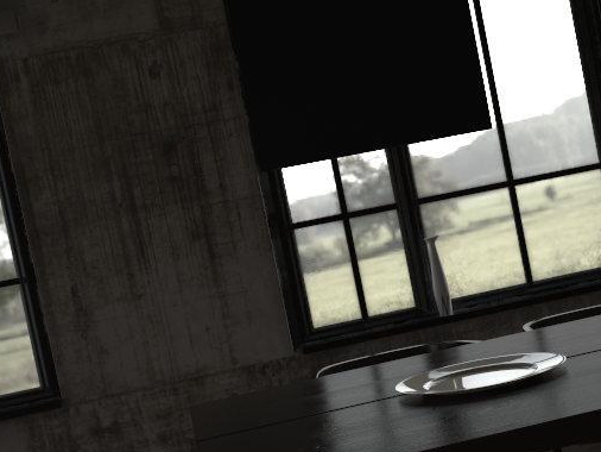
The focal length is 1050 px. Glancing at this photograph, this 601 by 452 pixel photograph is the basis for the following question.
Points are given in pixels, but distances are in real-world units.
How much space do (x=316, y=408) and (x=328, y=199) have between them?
7.18 ft

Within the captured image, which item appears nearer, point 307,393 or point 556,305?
point 307,393

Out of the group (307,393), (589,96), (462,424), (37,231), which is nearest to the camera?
(462,424)

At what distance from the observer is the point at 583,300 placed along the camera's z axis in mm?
5407

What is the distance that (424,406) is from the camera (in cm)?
296

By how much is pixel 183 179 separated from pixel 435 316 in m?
1.45

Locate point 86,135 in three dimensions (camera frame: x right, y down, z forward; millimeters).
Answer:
(-1028, -433, 5122)

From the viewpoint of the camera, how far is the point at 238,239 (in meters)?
5.19

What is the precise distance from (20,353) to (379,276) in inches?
71.6

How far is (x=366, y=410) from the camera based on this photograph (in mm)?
3069

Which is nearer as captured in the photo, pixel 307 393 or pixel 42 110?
pixel 307 393

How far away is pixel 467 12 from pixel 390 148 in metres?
0.80

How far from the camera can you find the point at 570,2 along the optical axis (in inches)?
219

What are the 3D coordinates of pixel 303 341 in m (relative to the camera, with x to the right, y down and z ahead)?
(0.02, 0.58, 5.28)

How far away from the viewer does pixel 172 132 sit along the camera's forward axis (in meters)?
5.17

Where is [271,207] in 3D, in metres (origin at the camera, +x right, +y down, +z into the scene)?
(-0.14, -0.09, 5.30)

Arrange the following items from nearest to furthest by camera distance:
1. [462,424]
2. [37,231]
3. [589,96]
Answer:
[462,424] < [37,231] < [589,96]

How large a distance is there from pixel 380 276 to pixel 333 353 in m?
0.48

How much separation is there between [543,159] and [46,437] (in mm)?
2875

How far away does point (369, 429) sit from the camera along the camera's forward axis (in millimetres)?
2775

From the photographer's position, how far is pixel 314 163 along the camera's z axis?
5.36 meters

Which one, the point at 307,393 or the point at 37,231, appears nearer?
the point at 307,393

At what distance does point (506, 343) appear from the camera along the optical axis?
389 cm
